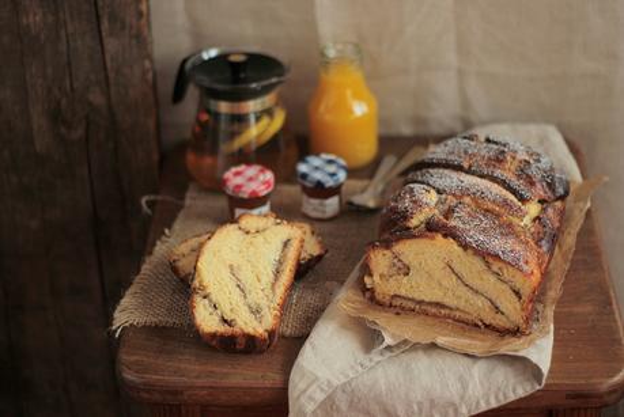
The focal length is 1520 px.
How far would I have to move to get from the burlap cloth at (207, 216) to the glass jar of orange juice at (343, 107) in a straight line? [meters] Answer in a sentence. The segment joining the burlap cloth at (207, 216) and the glass jar of orange juice at (343, 107) has a length of 0.21 m.
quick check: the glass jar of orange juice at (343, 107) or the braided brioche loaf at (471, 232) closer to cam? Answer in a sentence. Between the braided brioche loaf at (471, 232) and the glass jar of orange juice at (343, 107), the nearer to the camera turns out to be the braided brioche loaf.
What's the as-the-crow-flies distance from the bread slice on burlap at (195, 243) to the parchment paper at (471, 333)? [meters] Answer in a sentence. The distance of the bread slice on burlap at (195, 243) from the parchment paper at (471, 333) is about 0.33 m.
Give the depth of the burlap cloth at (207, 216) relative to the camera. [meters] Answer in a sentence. Along the camera's viewing axis, the burlap cloth at (207, 216) is 1.75 m out.
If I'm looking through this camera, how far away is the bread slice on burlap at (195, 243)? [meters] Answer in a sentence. Along the camera's viewing axis, the bread slice on burlap at (195, 243) is 1.65 m out.
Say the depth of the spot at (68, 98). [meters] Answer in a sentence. From the lens, the spot at (68, 98) is about 1.81 m away.
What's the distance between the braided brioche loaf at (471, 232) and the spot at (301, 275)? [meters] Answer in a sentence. The segment joining the braided brioche loaf at (471, 232) and the spot at (301, 275) has a length of 0.20 m.
